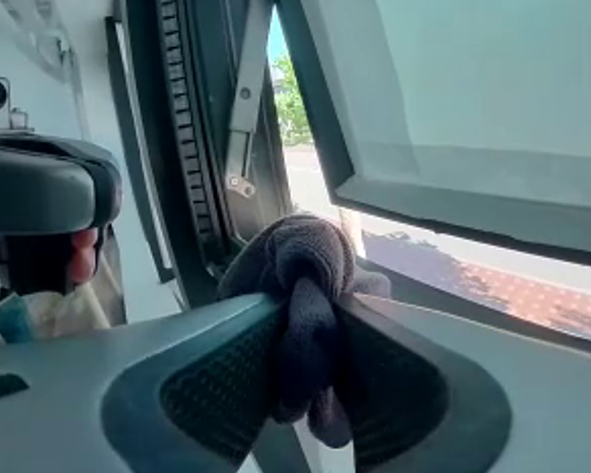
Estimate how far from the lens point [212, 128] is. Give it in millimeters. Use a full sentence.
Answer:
From the viewpoint of this photo, point [212, 128] is 279 millimeters away.
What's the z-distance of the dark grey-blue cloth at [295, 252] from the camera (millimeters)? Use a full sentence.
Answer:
The dark grey-blue cloth at [295, 252] sits 104 millimeters from the camera.
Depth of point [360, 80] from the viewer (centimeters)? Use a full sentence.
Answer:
Point [360, 80] lies at roughly 28.9 centimeters from the camera.
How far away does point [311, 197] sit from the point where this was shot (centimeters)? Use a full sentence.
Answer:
The camera sees point [311, 197] at a depth of 39.2 centimeters.
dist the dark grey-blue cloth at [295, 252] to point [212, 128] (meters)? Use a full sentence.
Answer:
The direct distance between the dark grey-blue cloth at [295, 252] and point [212, 128] works out to 0.221 meters.
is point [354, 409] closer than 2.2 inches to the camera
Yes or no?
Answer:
no
